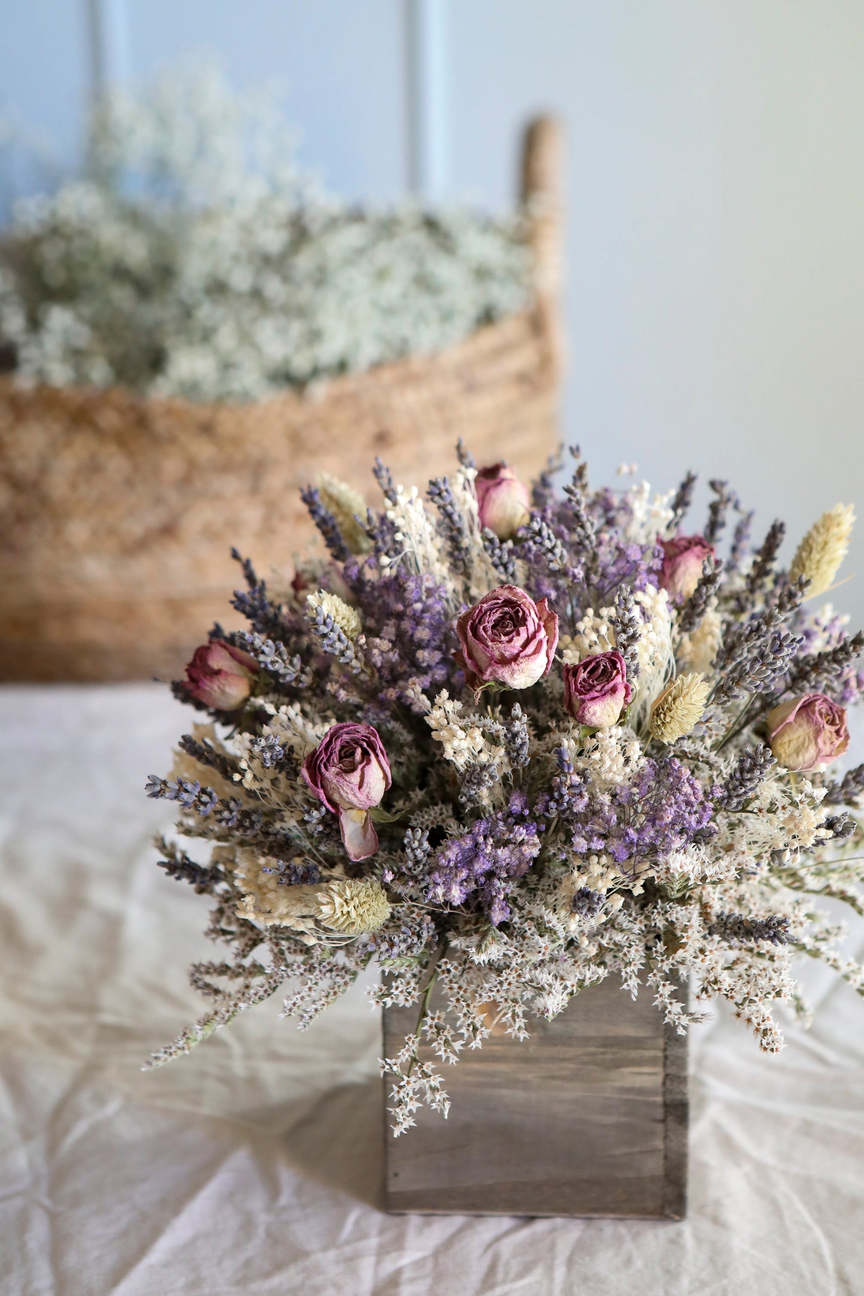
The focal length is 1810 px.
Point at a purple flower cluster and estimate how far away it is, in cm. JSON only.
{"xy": [640, 814], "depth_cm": 68.7}
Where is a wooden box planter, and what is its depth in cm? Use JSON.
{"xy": [552, 1119], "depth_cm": 76.7}
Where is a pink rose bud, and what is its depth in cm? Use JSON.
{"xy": [350, 782], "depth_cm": 67.0}
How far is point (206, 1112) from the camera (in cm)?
85.6
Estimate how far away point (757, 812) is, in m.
0.713
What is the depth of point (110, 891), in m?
1.070
